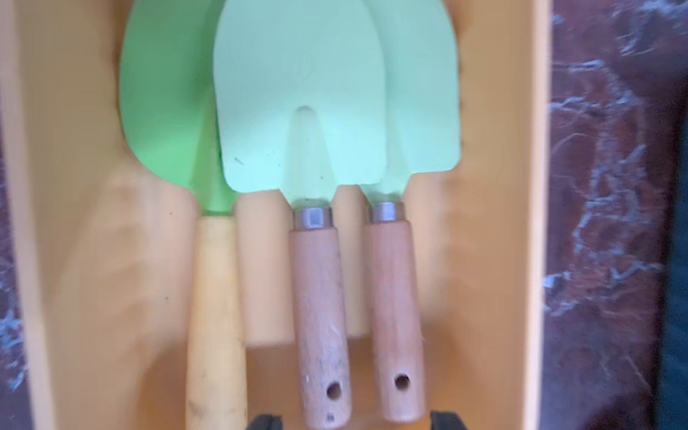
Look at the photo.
[INFO] point-to-point distance the surface at x=180, y=338–the surface at x=505, y=216 (inches): 6.0
[INFO] range to the surface at x=361, y=390 (inches): 7.7
[INFO] the surface at x=58, y=34 depth (from camera) (inches): 4.9
[INFO] direct distance the surface at x=361, y=390–the surface at x=125, y=91 (inches): 6.5
[INFO] sensor-to-surface at x=505, y=216 distance (inches): 5.8
[INFO] the surface at x=135, y=126 depth (inches): 6.4
[INFO] depth to the surface at x=347, y=140 (inches): 6.7
